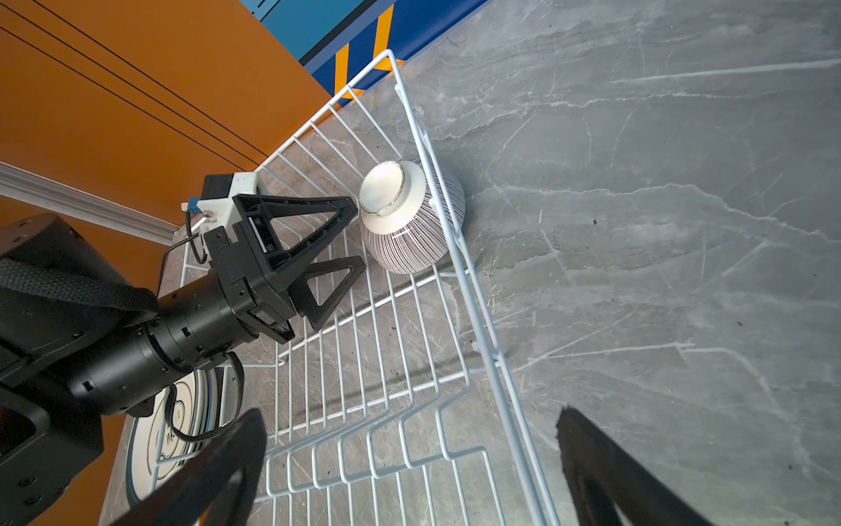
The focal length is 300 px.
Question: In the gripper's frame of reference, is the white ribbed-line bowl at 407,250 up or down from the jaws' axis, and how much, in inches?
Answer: 1.0 in down

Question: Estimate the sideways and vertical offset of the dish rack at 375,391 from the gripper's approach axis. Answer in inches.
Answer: 1.3 in to the left / 6.3 in down

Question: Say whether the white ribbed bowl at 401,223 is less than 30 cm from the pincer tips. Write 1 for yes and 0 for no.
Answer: 1

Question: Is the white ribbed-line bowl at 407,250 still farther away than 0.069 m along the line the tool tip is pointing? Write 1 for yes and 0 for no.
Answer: 1

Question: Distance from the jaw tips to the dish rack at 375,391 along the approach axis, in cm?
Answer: 14.5 cm

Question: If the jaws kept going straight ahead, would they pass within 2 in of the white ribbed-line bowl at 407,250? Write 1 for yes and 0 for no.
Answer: 1

